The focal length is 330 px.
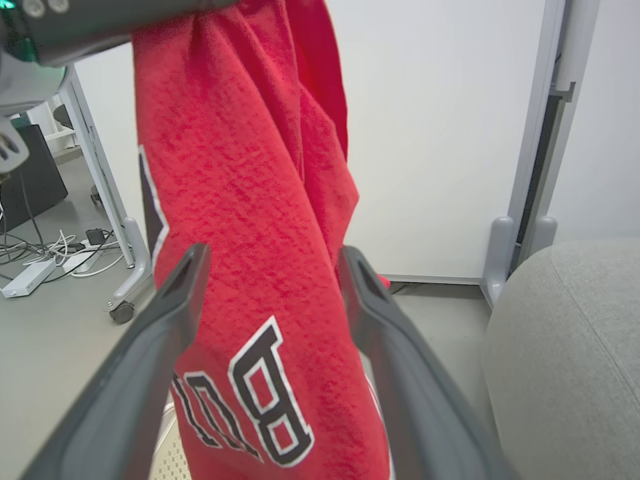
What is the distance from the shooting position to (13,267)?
1.117m

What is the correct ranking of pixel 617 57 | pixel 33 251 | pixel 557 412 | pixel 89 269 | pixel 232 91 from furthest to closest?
1. pixel 33 251
2. pixel 89 269
3. pixel 617 57
4. pixel 557 412
5. pixel 232 91

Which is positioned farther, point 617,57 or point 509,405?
point 617,57

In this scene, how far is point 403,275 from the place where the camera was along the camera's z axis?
838 mm

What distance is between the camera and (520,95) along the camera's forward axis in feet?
1.997

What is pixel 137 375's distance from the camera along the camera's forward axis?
0.193ft

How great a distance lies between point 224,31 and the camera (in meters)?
0.107

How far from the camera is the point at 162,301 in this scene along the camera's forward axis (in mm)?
77

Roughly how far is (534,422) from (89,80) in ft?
3.306

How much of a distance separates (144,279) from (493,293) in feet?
3.007

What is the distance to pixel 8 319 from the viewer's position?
86.5 cm

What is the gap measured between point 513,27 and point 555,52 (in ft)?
0.271

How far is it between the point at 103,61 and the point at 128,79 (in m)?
0.068

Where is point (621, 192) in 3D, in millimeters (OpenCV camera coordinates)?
(574, -91, 667)

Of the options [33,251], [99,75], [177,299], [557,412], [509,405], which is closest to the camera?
[177,299]

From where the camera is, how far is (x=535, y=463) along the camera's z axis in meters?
0.338

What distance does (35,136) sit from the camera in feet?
5.281

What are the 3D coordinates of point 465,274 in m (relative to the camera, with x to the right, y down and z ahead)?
(0.339, 0.081, 0.812)

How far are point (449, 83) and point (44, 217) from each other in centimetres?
206.1

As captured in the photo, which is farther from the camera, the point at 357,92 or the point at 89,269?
the point at 89,269

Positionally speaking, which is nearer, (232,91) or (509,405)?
(232,91)

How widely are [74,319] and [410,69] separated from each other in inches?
41.91

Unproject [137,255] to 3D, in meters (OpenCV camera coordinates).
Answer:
(-0.549, 0.045, 0.913)
